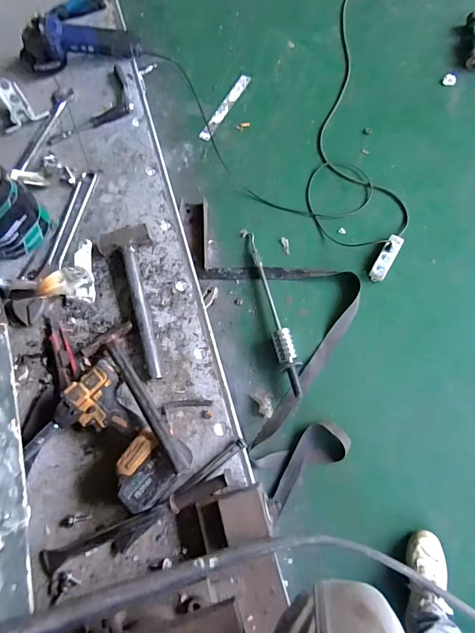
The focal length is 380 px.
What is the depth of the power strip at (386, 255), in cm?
132.2
